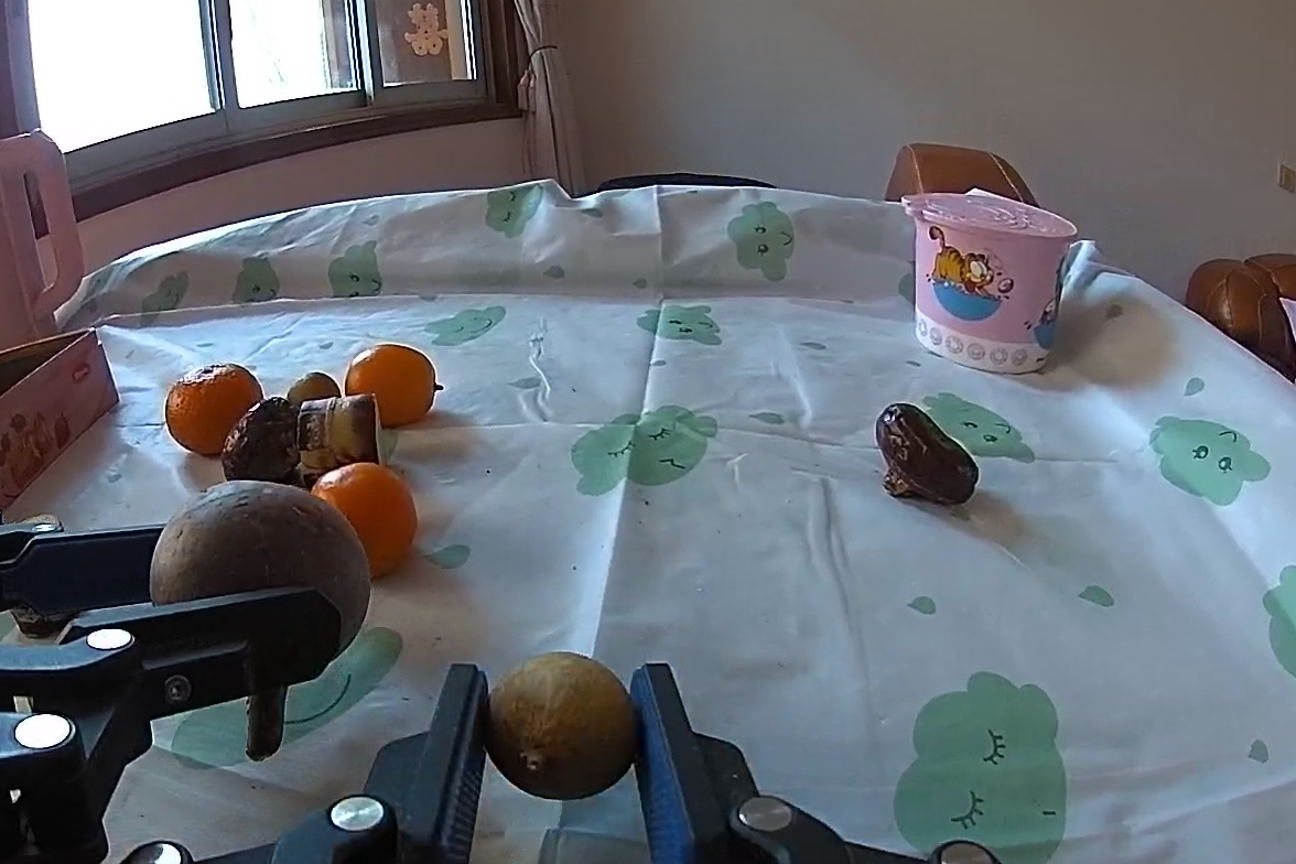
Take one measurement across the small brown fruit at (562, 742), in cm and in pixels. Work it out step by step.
Actual size ~ 2.5 cm
Endpoints: (554, 651), (568, 801)
Size in pixels = sqrt((568 - 554)**2 + (801 - 651)**2) = 151 px
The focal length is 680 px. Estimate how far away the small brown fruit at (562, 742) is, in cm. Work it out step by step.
Depth = focal length * actual size / size in pixels = 680 * 2.5 / 151 = 11.3 cm
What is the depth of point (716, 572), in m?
0.192
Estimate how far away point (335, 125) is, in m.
1.540
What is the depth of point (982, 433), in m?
0.251
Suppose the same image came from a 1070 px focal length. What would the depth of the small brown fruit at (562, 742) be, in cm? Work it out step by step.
Depth = focal length * actual size / size in pixels = 1070 * 2.5 / 151 = 17.7 cm
